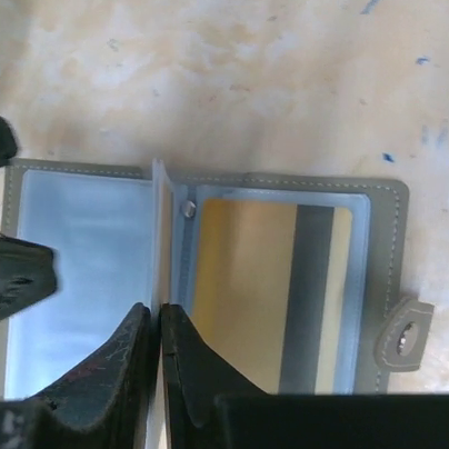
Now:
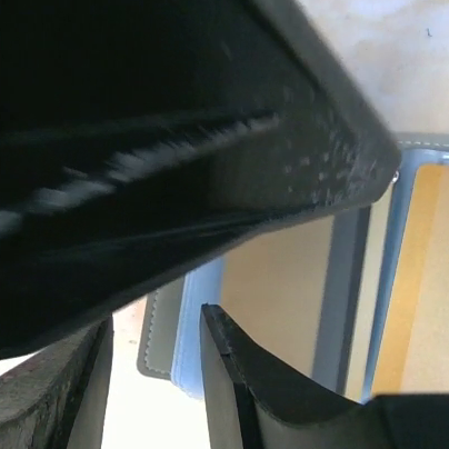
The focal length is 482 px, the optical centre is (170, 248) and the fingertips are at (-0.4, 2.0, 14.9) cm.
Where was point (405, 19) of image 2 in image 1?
[136, 84]
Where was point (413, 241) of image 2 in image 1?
[207, 265]
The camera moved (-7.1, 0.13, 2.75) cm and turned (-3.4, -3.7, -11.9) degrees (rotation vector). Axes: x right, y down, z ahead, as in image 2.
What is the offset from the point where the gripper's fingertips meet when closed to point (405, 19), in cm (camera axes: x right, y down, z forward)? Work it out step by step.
Match in image 1: (136, 84)
Lens distortion: small
Without the rotation = (136, 84) rotated by (3.4, 3.7, 11.9) degrees = (205, 51)
Parallax in x = 205 - 405 = -200 px
Pixels from centre = 205 - 170 = 35 px
Depth = (focal length × move right - pixels from centre × move ahead) / parallax = (482 × (-7.1) - 35 × 2.75) / (-200) = (-3422.2 - 96.25) / (-200) = -3518.45 / (-200) = 17.6 cm
Right of the camera ≈ 8.7 cm
Down from the camera ≈ -8.5 cm
Offset = (right, down, depth) - fingertips = (8.7, -8.5, 17.6) - (-0.4, 2.0, 14.9) = (9.1, -10.5, 2.7) cm
Is that point where the fingertips would close? no
